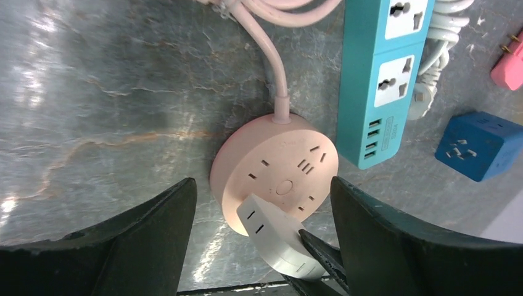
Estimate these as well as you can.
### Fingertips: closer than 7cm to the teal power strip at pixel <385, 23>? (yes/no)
No.

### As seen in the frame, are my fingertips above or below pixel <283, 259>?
Above.

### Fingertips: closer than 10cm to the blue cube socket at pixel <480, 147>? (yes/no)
No.

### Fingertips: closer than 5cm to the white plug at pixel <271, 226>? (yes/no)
Yes.

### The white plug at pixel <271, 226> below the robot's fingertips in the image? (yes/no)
Yes.

